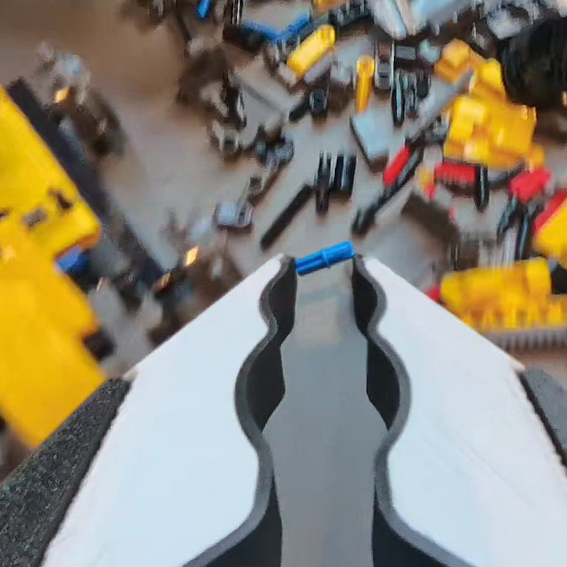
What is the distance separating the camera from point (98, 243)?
0.201 meters

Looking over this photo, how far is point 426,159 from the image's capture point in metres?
0.228

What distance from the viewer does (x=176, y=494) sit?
0.074 m

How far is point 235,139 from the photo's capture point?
23.3 centimetres

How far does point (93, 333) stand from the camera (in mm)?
174

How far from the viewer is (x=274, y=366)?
10.4 centimetres

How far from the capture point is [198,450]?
0.266ft

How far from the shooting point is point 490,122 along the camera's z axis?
0.749ft

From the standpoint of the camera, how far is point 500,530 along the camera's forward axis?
0.067 metres
